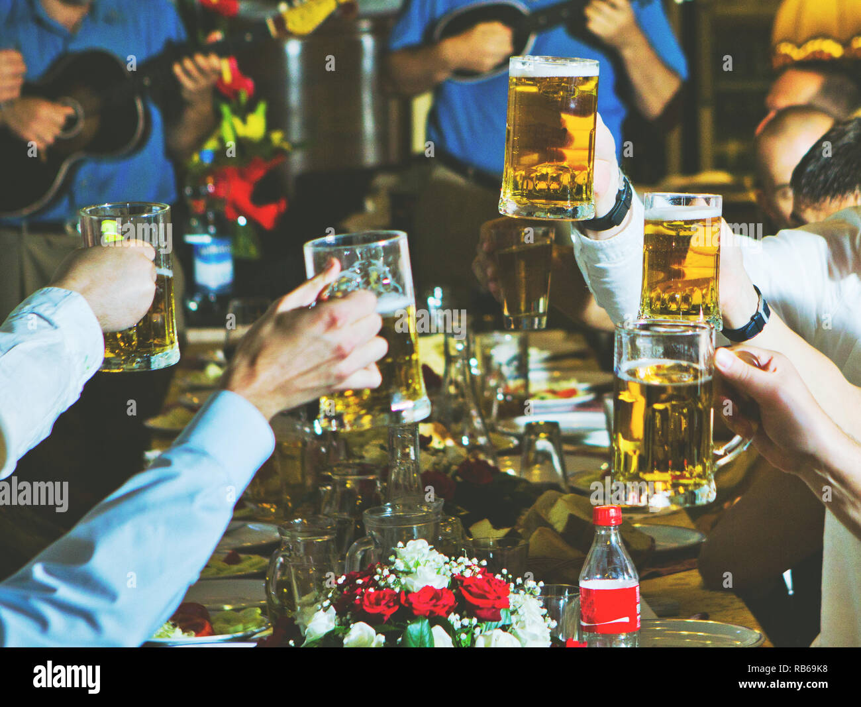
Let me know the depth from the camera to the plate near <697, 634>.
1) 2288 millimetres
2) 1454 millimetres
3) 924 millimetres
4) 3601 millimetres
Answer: 2) 1454 millimetres
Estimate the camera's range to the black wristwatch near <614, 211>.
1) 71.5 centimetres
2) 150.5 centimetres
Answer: 2) 150.5 centimetres
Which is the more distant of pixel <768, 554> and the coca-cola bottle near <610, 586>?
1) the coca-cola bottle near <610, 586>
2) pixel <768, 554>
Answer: 2) pixel <768, 554>
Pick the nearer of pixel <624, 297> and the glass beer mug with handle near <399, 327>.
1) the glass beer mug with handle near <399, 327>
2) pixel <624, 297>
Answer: 1) the glass beer mug with handle near <399, 327>
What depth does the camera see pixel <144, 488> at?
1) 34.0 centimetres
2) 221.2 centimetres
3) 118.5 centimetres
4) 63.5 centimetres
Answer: 3) 118.5 centimetres
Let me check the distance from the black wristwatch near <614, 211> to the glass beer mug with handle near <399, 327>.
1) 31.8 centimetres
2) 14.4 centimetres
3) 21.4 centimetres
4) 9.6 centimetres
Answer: 1) 31.8 centimetres
